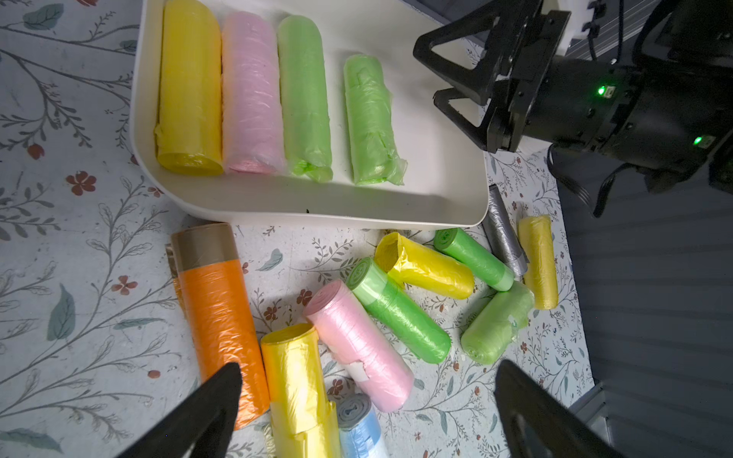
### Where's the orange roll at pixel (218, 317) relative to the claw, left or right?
Left.

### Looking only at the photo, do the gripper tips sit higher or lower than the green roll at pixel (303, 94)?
Lower.

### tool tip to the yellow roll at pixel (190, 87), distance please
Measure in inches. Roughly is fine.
9 inches.

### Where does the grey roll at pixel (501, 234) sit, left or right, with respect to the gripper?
Right.

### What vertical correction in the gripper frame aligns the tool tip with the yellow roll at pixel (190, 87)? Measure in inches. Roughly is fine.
4 inches up.

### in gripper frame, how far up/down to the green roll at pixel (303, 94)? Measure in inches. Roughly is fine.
3 inches up.

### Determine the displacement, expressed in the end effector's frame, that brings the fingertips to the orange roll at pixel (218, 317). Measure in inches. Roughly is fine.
4 inches to the left, then 2 inches down, then 3 inches forward.

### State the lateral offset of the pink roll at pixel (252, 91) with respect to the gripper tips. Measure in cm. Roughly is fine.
10 centimeters to the left.

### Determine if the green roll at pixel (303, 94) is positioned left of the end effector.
Yes.

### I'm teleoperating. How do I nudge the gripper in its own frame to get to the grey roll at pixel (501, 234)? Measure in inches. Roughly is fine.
9 inches to the right, then 4 inches down, then 12 inches forward.

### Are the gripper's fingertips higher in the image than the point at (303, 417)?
Yes.

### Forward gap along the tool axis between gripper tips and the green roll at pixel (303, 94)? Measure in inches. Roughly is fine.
8 inches.

